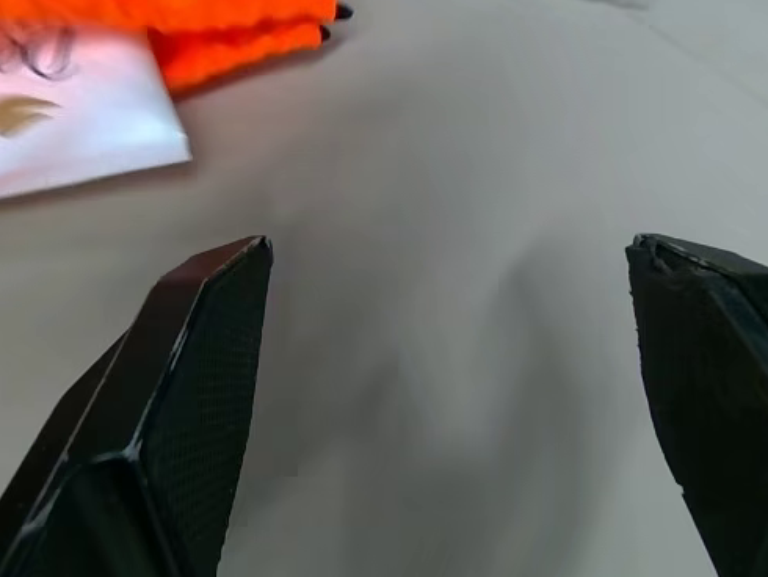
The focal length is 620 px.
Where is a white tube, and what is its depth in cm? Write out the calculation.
Pixel: (32, 130)
Edge pixels: (15, 40), (44, 188)
Size in the image = sqrt((44 - 15)^2 + (188 - 40)^2) = 151 px
Physical size: about 3.2 cm
Depth = focal length * physical size / size in the image = 620 * 3.2 / 151 = 13.1 cm
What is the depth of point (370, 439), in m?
0.109
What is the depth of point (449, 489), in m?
0.108
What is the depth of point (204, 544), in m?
0.067
